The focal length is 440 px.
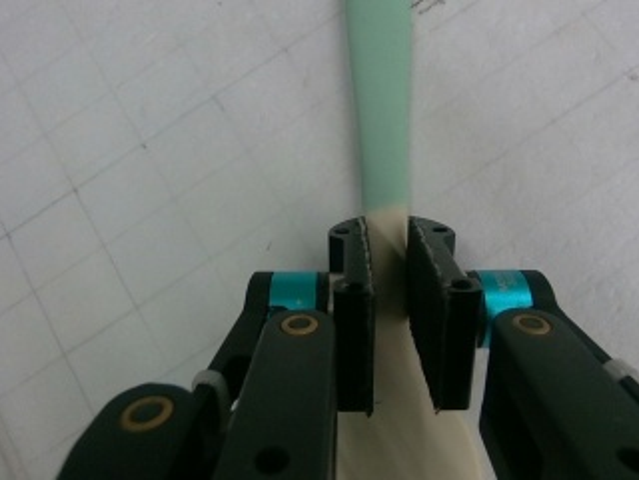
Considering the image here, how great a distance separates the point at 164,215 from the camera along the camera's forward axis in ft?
0.41

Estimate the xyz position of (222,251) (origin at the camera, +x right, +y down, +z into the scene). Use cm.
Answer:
(-2.6, 0.3, 12.1)

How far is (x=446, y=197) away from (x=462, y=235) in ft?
0.03

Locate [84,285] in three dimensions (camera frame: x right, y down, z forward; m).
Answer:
(-0.066, 0.013, 0.127)

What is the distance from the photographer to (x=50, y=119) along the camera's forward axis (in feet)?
0.44

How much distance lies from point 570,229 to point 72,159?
0.14 meters

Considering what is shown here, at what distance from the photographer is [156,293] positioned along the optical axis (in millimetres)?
123

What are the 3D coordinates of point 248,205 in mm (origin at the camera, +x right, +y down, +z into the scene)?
(-19, -10, 120)

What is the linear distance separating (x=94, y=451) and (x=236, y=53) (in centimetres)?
10.8

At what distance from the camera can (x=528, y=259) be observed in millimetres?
103

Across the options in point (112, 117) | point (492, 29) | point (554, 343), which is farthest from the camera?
point (112, 117)

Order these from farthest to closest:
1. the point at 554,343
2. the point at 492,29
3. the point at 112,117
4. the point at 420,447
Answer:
the point at 112,117, the point at 492,29, the point at 420,447, the point at 554,343

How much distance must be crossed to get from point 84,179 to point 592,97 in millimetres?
141

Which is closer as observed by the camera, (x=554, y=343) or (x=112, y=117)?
(x=554, y=343)

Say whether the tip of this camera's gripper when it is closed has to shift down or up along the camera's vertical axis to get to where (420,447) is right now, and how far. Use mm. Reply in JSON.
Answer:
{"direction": "down", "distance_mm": 37}

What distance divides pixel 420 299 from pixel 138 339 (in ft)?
0.26

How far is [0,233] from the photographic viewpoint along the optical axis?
13.3cm

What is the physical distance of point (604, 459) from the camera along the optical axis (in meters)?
0.04

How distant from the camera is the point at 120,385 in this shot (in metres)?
0.12

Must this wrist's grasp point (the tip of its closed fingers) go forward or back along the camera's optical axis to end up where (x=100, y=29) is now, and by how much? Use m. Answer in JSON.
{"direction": "forward", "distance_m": 0.023}

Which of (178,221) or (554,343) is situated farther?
(178,221)

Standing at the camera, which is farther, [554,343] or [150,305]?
[150,305]

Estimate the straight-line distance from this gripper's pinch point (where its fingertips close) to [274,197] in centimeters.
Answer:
3.3

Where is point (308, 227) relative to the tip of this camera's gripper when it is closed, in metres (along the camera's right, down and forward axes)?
(-0.018, -0.010, 0.005)

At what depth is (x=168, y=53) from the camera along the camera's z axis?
0.426ft

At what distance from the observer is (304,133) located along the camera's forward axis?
11.9 centimetres
